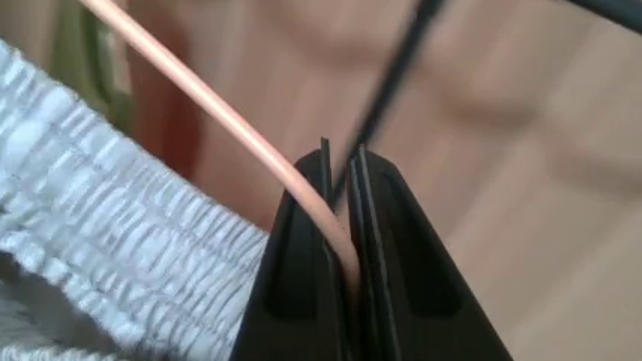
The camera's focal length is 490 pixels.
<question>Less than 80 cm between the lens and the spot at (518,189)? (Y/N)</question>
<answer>Y</answer>
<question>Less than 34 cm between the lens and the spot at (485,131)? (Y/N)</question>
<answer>N</answer>
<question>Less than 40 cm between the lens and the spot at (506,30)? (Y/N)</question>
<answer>N</answer>
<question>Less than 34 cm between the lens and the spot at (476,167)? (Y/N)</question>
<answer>N</answer>
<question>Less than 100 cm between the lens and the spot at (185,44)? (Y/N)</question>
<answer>Y</answer>
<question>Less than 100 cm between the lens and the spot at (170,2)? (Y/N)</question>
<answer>Y</answer>
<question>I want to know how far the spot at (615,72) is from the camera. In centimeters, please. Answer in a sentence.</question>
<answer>It's roughly 52.2 cm from the lens.</answer>
